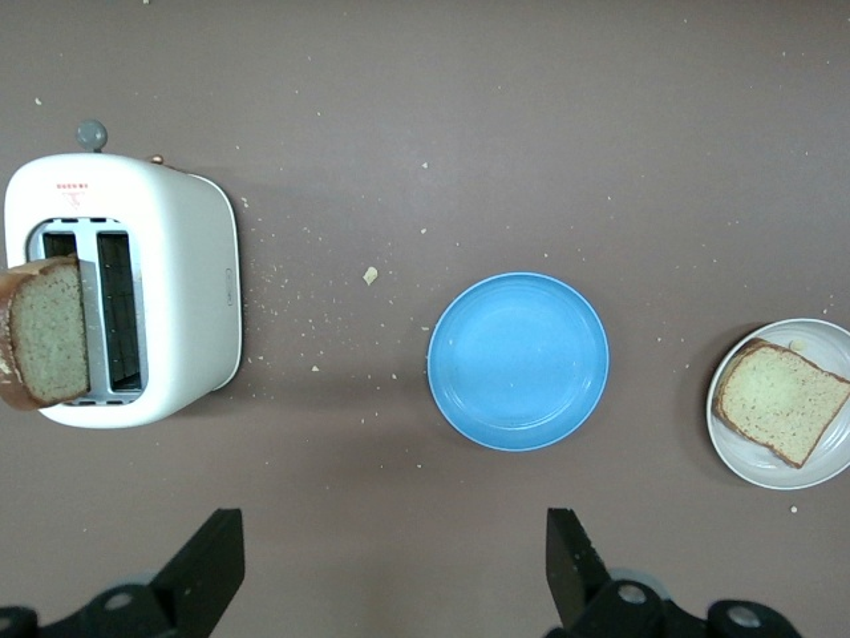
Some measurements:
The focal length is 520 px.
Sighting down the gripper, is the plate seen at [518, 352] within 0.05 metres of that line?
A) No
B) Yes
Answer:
A
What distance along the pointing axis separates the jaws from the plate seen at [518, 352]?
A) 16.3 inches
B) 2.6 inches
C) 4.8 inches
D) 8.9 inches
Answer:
A
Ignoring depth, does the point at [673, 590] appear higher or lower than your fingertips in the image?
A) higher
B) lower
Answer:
B
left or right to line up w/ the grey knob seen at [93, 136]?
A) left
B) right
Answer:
A
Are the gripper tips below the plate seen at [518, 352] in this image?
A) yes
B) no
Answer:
A
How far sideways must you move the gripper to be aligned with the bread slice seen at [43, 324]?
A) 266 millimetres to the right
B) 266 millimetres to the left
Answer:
B
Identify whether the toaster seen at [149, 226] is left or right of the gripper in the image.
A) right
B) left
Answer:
B
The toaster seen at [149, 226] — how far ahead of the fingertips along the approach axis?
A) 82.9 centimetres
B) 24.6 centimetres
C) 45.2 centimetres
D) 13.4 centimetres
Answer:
B
